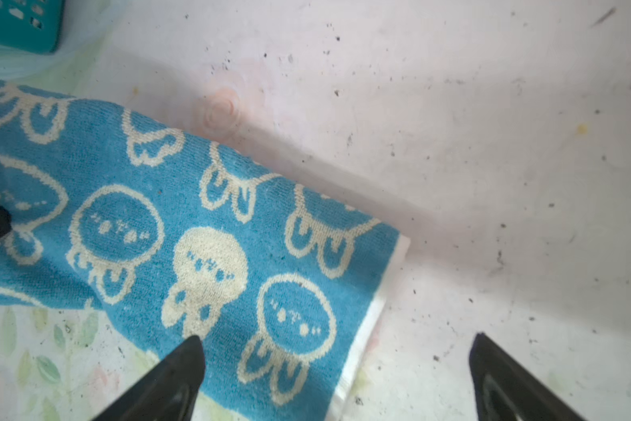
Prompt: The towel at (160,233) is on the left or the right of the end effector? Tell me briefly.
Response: Left, no doubt.

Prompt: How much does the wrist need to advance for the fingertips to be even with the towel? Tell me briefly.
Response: Around 0.082 m forward.

